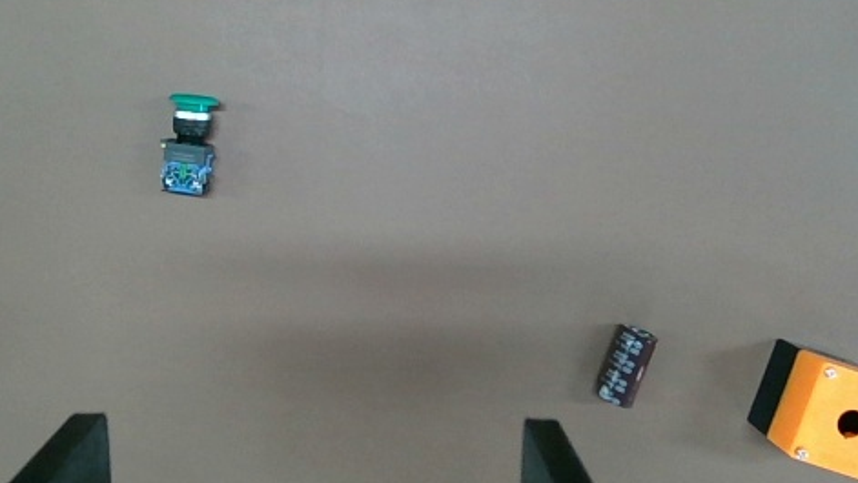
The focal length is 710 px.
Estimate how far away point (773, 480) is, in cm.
59.1
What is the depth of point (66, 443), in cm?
13.4
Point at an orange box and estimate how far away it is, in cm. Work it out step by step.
Pixel: (835, 414)
Endpoints: (809, 464), (847, 363)
Size in the image = √((847 - 809)² + (464 - 363)²) = 108 px
Actual size ≈ 8.2 cm
Depth = focal length × actual size / size in the image = 710 × 8.2 / 108 = 53.9 cm
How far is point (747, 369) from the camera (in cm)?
58.5
